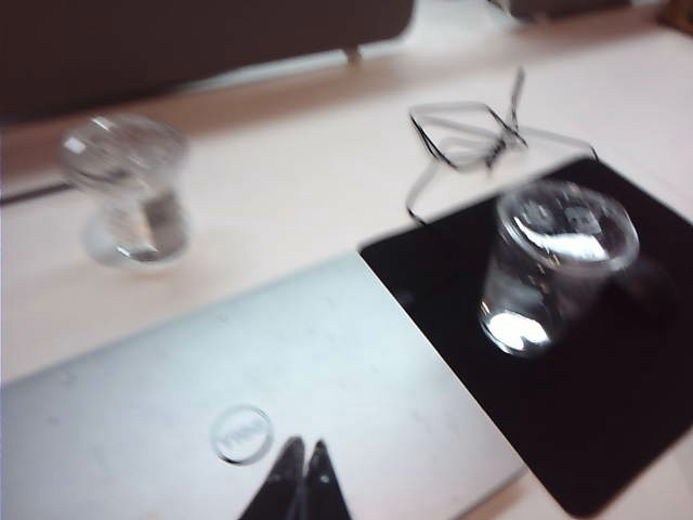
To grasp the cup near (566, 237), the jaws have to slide right.
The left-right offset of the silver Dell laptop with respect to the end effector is 12.5 cm left.
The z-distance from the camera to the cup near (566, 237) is 33.9 cm.
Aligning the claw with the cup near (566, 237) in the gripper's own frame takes 15.2 cm right and 7.1 cm down.
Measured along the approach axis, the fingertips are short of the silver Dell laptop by 17.7 cm.
